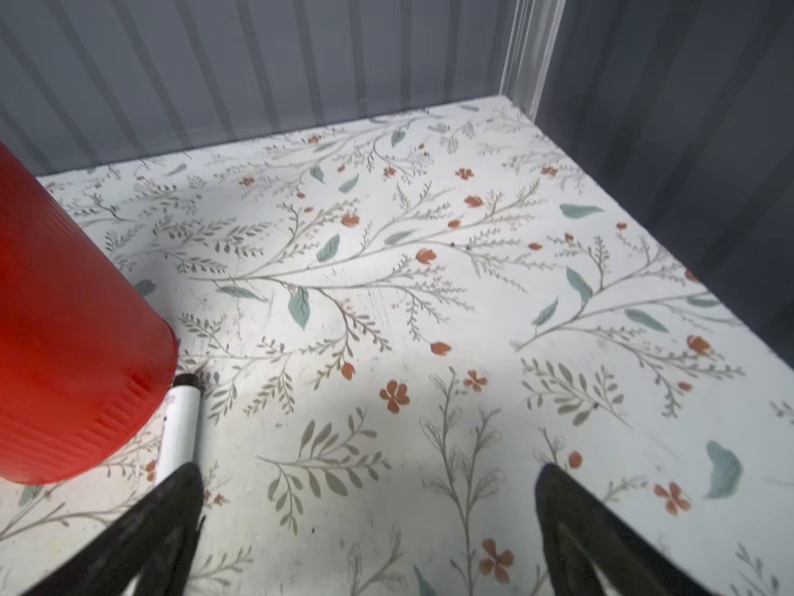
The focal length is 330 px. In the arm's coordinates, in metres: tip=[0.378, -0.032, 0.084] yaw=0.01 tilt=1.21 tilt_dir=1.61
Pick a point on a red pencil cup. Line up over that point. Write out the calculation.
Red pencil cup: pixel (44, 348)
Where the gripper would land: (379, 532)
Offset right in the image ≈ -0.134 m
Offset up in the image ≈ 0.050 m
Image right, in the arm's axes = (cos(yaw), sin(yaw)) = (cos(0.01), sin(0.01)) = (1.000, 0.010)
Image up, in the arm's axes = (-sin(yaw), cos(yaw)) = (-0.010, 1.000)
Move = offset right × image right + offset up × image up = -0.134 × (1.000, 0.010) + 0.050 × (-0.010, 1.000) = (-0.135, 0.049) m
Target = tip + move = (0.378, -0.032) + (-0.135, 0.049) = (0.243, 0.017) m
Distance to move = √((-0.135)² + 0.049²) = 0.144 m
Lined up before moving (within 0.02 m)? 0.144 ≥ 0.02, so no
